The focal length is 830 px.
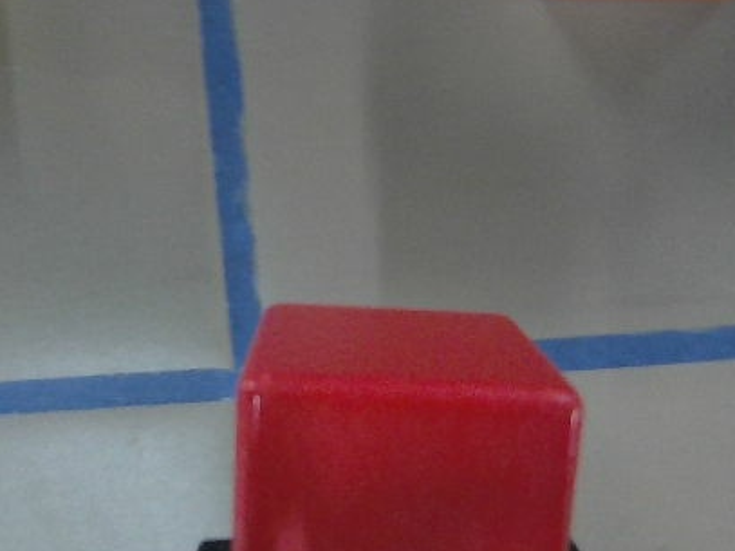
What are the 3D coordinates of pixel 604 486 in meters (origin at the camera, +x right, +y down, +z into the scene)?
(0.068, 0.061, 0.244)

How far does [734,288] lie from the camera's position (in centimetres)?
23.3

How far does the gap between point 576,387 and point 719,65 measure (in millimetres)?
94

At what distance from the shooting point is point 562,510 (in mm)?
123

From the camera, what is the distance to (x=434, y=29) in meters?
0.22

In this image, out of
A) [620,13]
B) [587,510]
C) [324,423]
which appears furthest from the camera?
[587,510]

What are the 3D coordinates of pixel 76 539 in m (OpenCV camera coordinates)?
(-0.088, 0.080, 0.248)

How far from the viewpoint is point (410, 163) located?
0.23 m

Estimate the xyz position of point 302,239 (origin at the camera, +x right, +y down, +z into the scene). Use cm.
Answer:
(-1.8, -1.0, 23.0)

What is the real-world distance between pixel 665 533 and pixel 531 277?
0.285ft

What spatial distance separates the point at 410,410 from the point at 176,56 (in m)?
0.14

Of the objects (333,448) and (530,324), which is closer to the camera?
(333,448)

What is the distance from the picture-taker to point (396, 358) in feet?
0.44

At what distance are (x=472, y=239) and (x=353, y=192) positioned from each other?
0.04m

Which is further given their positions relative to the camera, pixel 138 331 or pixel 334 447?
pixel 138 331

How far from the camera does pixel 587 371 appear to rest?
23.8 cm

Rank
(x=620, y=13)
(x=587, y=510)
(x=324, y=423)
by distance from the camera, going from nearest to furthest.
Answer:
(x=324, y=423), (x=620, y=13), (x=587, y=510)

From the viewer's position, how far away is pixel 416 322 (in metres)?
0.16

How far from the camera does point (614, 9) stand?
8.57 inches

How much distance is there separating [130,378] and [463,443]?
0.468 ft

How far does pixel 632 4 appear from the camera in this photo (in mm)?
217

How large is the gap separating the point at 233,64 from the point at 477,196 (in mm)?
74
